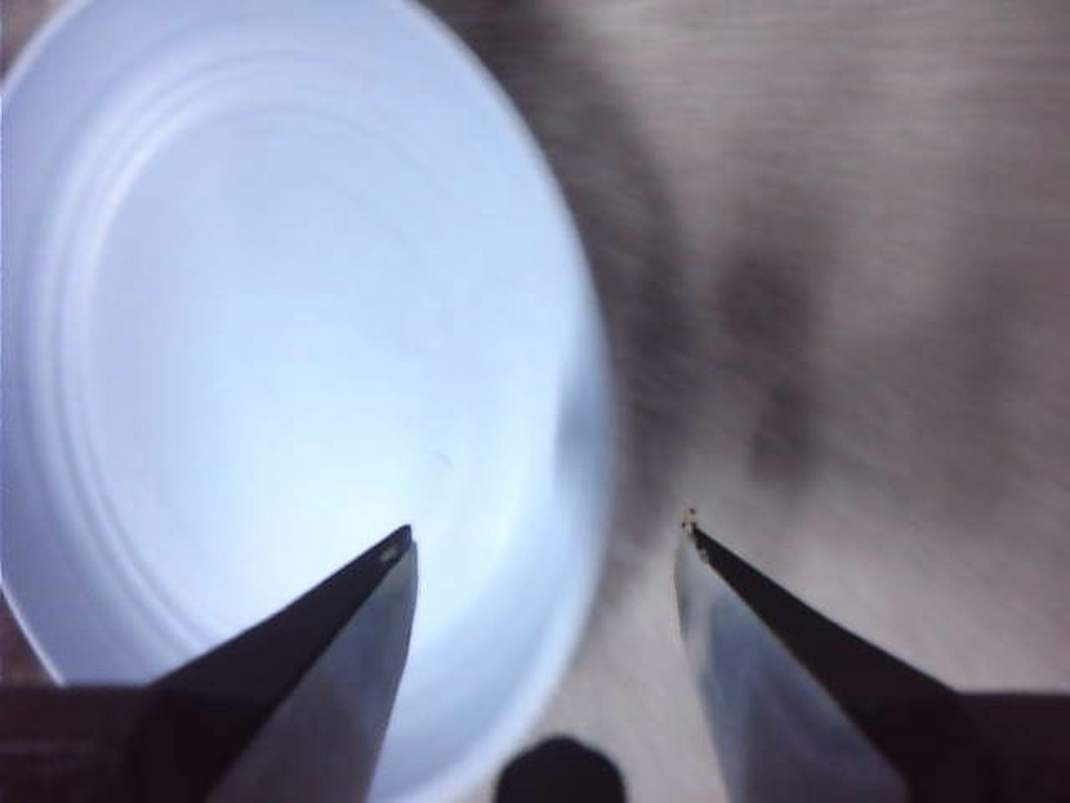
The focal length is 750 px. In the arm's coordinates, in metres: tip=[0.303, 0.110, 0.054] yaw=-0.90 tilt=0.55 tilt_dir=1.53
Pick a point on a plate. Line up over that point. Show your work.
Plate: at (303, 327)
Going straight down, the gripper lands at: (639, 532)
Gap right in the image ≈ -0.088 m
Gap up in the image ≈ 0.045 m
Image right, in the arm's axes = (cos(yaw), sin(yaw)) = (cos(-0.90), sin(-0.90)) = (0.622, -0.783)
Image up, in the arm's axes = (-sin(yaw), cos(yaw)) = (0.783, 0.622)
Move = gap right × image right + gap up × image up = -0.088 × (0.622, -0.783) + 0.045 × (0.783, 0.622) = (-0.020, 0.097) m
Goal = tip + move = (0.303, 0.110) + (-0.020, 0.097) = (0.283, 0.207) m
Length of the move = √((-0.020)² + 0.097²) = 0.099 m
Lined up already (within 0.02 m)? 0.099 ≥ 0.02, so no
